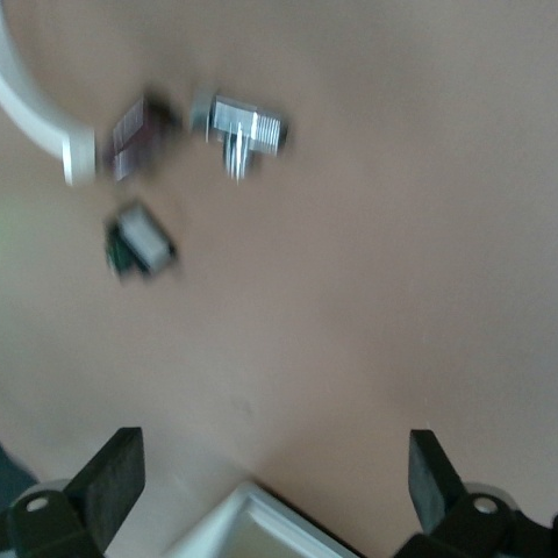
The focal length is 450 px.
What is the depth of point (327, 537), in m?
0.475
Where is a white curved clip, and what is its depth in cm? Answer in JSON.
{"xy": [47, 124], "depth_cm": 32.1}
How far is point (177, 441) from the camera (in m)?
0.502
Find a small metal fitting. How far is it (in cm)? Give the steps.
Location: (250, 130)
Edge pixels: (212, 92), (261, 152)
Apparent size = √((261 - 212)² + (152 - 92)²) = 77 px
Real size ≈ 4.8 cm
Distance from the camera = focal length · real size / apparent size = 450 · 4.8 / 77 = 28.1 cm
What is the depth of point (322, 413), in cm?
39.4
